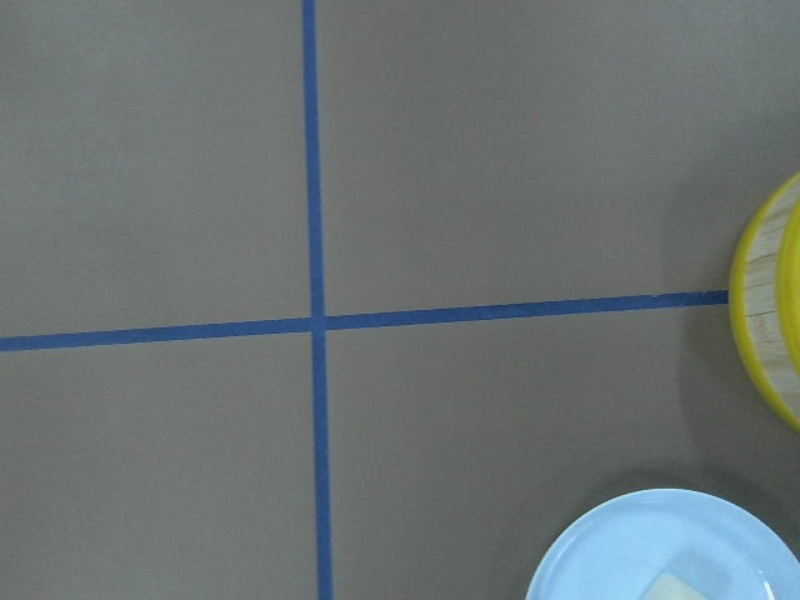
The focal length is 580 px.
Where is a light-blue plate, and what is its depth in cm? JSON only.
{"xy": [695, 536], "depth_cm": 35.3}
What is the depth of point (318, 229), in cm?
39.3
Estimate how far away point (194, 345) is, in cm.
38.9
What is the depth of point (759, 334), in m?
0.329
